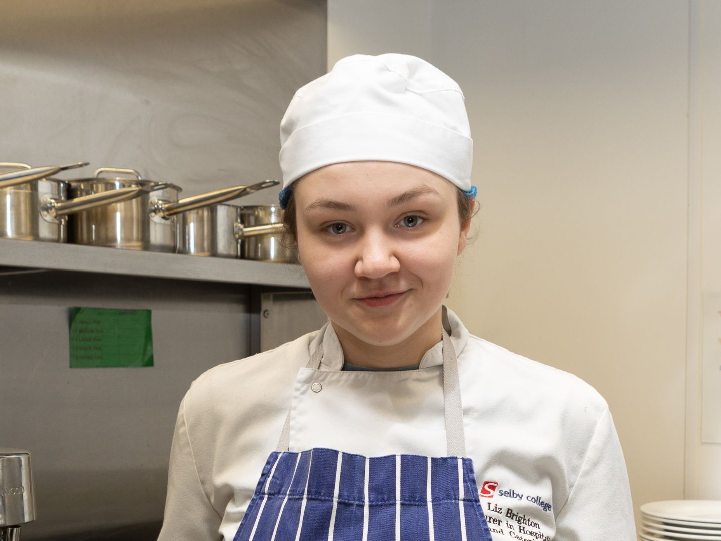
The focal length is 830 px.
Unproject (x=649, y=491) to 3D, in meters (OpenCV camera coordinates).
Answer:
(0.76, 0.58, 2.18)

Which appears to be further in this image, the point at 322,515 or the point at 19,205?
the point at 19,205

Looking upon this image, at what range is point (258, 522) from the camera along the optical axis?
1083 millimetres

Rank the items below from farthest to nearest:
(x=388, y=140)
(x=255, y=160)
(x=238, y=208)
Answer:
(x=255, y=160)
(x=238, y=208)
(x=388, y=140)

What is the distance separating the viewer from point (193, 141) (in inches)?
80.3

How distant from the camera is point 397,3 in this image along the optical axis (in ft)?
8.42

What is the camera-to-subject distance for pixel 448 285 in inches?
42.1

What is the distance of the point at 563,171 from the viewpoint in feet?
7.75

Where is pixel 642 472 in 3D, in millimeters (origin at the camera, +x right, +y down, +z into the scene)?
(747, 536, 2188)

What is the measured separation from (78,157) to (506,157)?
1243mm

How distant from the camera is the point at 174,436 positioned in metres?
1.27

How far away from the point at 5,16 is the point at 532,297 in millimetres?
1520

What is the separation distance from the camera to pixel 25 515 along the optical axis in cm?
110

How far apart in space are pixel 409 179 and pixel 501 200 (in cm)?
151

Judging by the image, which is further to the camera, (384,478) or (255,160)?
(255,160)

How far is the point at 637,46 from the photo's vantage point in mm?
2256

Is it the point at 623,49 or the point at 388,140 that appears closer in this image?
the point at 388,140

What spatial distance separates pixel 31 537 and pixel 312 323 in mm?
915

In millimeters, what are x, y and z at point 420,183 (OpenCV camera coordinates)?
(73, -106, 1018)

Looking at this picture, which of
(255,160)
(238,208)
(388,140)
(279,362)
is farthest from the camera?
(255,160)

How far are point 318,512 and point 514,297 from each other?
148cm

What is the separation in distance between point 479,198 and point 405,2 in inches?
26.0

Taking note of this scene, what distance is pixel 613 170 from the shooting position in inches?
89.7
